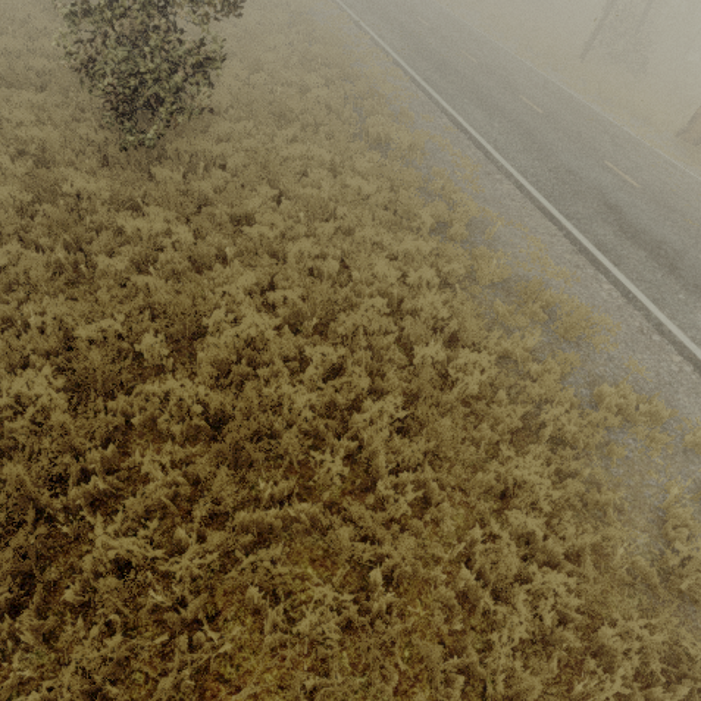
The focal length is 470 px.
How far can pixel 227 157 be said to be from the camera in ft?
32.2

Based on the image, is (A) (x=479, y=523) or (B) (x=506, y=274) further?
(B) (x=506, y=274)

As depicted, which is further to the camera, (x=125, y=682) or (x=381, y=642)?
(x=381, y=642)

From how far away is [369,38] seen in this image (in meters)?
19.2

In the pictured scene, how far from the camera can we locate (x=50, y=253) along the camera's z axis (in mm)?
7164

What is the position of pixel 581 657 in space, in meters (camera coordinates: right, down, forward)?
(2.35, 3.11, 4.60)

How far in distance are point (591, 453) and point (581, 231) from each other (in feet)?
20.2

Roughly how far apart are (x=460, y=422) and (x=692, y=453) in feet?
11.9

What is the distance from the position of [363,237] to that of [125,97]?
4690mm

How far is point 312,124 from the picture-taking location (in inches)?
479

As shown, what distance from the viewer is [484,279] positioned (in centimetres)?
840

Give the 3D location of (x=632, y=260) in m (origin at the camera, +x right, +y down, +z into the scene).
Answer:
(6.11, -1.93, 9.72)

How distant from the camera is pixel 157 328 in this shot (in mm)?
6615

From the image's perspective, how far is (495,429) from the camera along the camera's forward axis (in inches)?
253

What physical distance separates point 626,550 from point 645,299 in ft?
17.9

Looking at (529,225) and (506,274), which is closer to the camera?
(506,274)

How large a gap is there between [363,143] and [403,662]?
10.7m

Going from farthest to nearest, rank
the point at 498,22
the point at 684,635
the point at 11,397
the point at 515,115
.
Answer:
the point at 498,22 → the point at 515,115 → the point at 11,397 → the point at 684,635

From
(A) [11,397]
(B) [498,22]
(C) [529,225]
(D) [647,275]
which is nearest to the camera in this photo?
(A) [11,397]

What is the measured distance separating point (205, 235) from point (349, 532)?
5.71 m

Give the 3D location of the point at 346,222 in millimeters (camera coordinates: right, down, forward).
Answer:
(-51, -2435, 8977)

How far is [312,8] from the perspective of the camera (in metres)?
21.3

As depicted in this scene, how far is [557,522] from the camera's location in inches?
213
